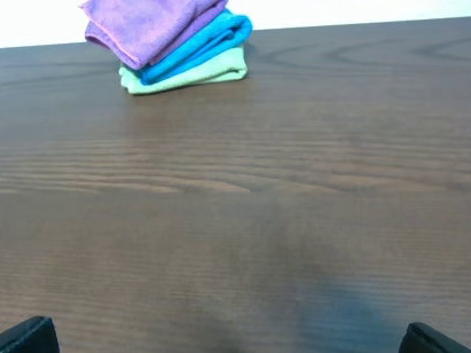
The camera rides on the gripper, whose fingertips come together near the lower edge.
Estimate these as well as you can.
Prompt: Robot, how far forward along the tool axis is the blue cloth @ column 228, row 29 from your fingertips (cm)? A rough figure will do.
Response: 42

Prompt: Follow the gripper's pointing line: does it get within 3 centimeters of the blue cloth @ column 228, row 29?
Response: nope

